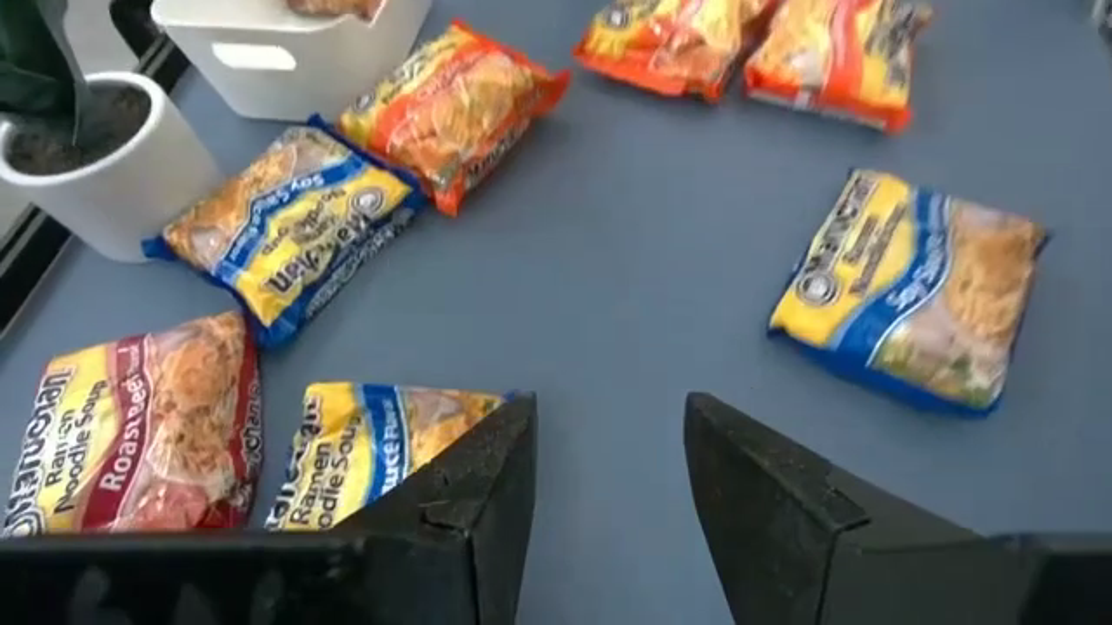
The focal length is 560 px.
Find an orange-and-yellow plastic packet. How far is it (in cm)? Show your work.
Location: (827, 66)
Opposite edges: (764, 40), (911, 69)
Span in the image = √((911 − 764)² + (69 − 40)²) = 150 px
Actual span ≈ 9.9 cm
Distance from the camera = focal length × actual span ÷ span in the image = 560 × 9.9 ÷ 150 = 37.0 cm
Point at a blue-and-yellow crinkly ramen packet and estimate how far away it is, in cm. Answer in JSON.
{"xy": [900, 304], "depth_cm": 28.5}
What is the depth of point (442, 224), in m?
0.36
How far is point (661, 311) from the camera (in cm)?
32.3
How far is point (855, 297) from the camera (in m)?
0.29
